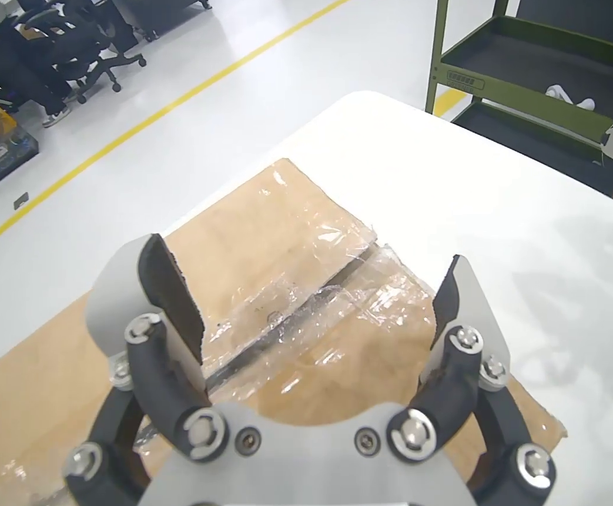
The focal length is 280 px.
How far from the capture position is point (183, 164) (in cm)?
152.5

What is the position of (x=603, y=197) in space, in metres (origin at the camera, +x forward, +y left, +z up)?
(0.316, -0.369, 0.068)

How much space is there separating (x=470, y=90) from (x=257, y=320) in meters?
0.882

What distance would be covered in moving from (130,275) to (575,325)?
376 millimetres

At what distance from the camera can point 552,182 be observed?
342mm

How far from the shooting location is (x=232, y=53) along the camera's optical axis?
6.795 ft

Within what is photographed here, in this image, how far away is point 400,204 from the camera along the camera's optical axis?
37.8cm

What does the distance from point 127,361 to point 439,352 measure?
0.089 meters

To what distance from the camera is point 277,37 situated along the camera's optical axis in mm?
2055

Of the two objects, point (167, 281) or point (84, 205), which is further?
point (84, 205)

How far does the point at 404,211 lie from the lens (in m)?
0.372

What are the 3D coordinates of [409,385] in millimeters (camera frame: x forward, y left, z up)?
(138, -51, -66)

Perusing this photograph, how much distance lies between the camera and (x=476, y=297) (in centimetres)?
9.9

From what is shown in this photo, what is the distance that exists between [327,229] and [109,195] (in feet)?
5.793

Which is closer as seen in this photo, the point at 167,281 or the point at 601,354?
the point at 167,281

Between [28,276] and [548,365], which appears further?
[28,276]

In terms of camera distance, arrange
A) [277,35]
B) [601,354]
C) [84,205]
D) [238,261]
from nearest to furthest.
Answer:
[238,261] < [601,354] < [84,205] < [277,35]

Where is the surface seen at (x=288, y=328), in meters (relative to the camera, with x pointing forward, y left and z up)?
(0.165, 0.010, -0.044)

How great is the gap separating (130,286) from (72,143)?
2563 mm

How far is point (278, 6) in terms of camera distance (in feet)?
7.769

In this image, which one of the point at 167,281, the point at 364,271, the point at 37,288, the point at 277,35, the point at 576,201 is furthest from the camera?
the point at 277,35

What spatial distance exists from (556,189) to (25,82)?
3.106 meters

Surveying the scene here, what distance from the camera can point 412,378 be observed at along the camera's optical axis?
0.457ft
